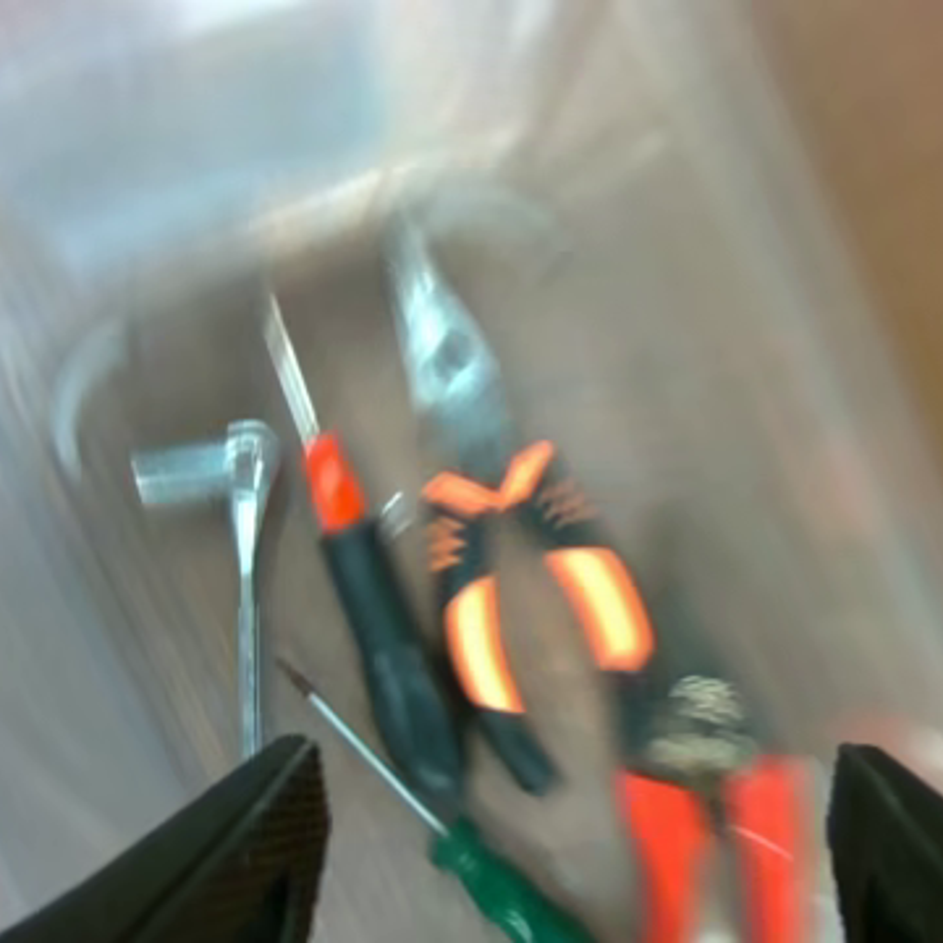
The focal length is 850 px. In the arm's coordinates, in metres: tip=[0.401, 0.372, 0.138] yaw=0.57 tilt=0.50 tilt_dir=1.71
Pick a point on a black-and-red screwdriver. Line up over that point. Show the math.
Black-and-red screwdriver: pixel (402, 679)
Spot straight below the gripper: (463, 606)
Offset right in the picture ~ -0.016 m
Offset up in the picture ~ -0.019 m
Picture right, in the arm's axes = (cos(yaw), sin(yaw)) = (cos(0.57), sin(0.57)) = (0.842, 0.540)
Picture up, in the arm's axes = (-sin(yaw), cos(yaw)) = (-0.540, 0.842)
Move = offset right * picture right + offset up * picture up = -0.016 * (0.842, 0.540) + (-0.019) * (-0.540, 0.842) = (-0.003, -0.025) m
Goal = tip + move = (0.401, 0.372) + (-0.003, -0.025) = (0.398, 0.347) m
Distance to move = sqrt((-0.003)**2 + (-0.025)**2) = 0.025 m
Already lined up (within 0.02 m)? 0.025 >= 0.02, so no
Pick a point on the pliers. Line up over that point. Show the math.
Pliers: pixel (703, 781)
Spot straight below the gripper: (463, 606)
Offset right in the picture ~ 0.072 m
Offset up in the picture ~ -0.054 m
Picture right, in the arm's axes = (cos(yaw), sin(yaw)) = (cos(0.57), sin(0.57)) = (0.842, 0.540)
Picture up, in the arm's axes = (-sin(yaw), cos(yaw)) = (-0.540, 0.842)
Move = offset right * picture right + offset up * picture up = 0.072 * (0.842, 0.540) + (-0.054) * (-0.540, 0.842) = (0.090, -0.007) m
Goal = tip + move = (0.401, 0.372) + (0.090, -0.007) = (0.491, 0.365) m
Distance to move = sqrt(0.090**2 + (-0.007)**2) = 0.090 m
Already lined up (within 0.02 m)? 0.090 >= 0.02, so no
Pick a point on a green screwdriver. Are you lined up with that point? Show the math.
Green screwdriver: pixel (512, 902)
Spot straight below the gripper: (463, 606)
Offset right in the picture ~ 0.014 m
Offset up in the picture ~ -0.082 m
Picture right, in the arm's axes = (cos(yaw), sin(yaw)) = (cos(0.57), sin(0.57)) = (0.842, 0.540)
Picture up, in the arm's axes = (-sin(yaw), cos(yaw)) = (-0.540, 0.842)
Move = offset right * picture right + offset up * picture up = 0.014 * (0.842, 0.540) + (-0.082) * (-0.540, 0.842) = (0.056, -0.061) m
Goal = tip + move = (0.401, 0.372) + (0.056, -0.061) = (0.457, 0.311) m
Distance to move = sqrt(0.056**2 + (-0.061)**2) = 0.083 m
Lined up (within 0.02 m)? 0.083 >= 0.02, so no
